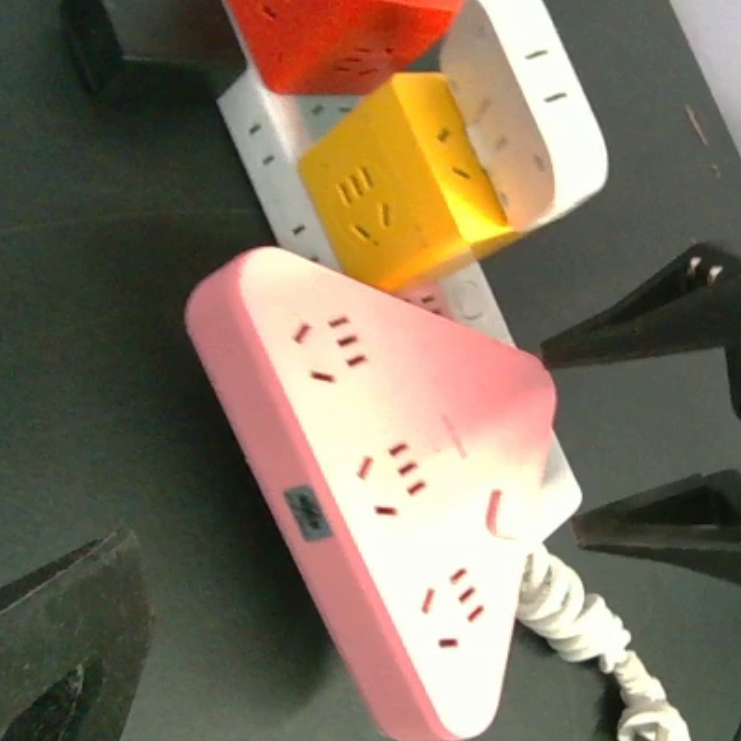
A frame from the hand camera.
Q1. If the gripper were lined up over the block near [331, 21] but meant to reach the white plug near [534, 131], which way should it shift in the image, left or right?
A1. right

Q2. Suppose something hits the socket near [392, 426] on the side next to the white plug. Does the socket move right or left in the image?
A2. left

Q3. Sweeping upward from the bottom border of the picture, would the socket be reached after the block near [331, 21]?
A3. no

